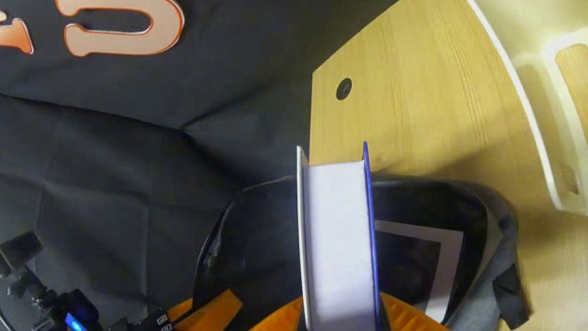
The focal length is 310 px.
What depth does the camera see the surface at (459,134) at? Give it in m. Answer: Estimated at 0.356 m.
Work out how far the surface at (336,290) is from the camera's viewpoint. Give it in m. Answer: Around 0.124 m.
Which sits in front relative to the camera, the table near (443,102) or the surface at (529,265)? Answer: Pretty sure it's the surface at (529,265).
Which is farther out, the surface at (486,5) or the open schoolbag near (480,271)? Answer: The open schoolbag near (480,271), I'd say.
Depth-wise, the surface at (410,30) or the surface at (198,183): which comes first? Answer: The surface at (410,30), by the look of it.
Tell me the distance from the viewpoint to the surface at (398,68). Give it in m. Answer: 0.496 m from the camera.
